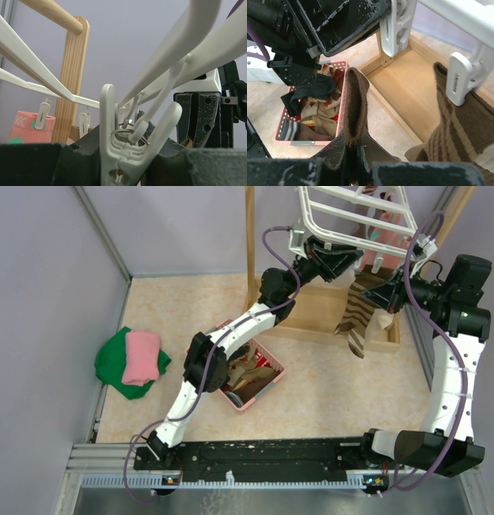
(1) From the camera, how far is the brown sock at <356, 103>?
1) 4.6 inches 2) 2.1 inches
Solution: 1)
